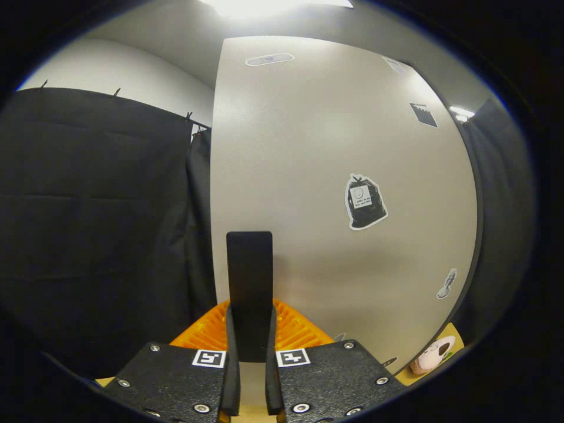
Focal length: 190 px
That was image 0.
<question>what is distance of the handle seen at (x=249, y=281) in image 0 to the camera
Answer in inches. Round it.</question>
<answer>Around 5 inches.</answer>
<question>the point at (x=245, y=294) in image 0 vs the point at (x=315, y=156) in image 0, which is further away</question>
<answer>Looks like the point at (x=315, y=156) in image 0.</answer>
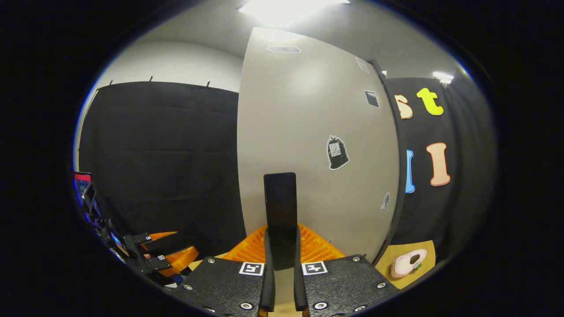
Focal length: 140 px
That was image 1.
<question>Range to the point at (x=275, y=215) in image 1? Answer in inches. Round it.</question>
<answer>It's 5 inches away.</answer>
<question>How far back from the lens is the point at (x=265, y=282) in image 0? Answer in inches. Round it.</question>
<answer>Depth: 5 inches.</answer>
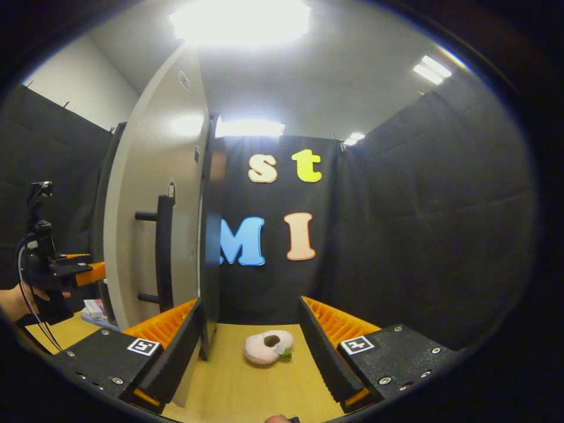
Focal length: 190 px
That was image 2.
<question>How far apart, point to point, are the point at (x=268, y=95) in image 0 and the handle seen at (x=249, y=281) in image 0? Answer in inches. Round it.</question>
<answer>The distance is about 9 inches.</answer>
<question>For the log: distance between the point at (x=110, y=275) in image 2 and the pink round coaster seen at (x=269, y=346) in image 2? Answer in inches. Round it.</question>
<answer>I'd say 26 inches.</answer>
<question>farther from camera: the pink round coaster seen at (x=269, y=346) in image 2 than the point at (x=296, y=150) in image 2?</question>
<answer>no</answer>
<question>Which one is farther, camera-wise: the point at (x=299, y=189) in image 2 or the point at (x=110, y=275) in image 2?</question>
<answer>It would be the point at (x=299, y=189) in image 2.</answer>
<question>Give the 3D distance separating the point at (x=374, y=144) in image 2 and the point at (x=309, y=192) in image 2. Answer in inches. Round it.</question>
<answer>Best guess: 20 inches.</answer>
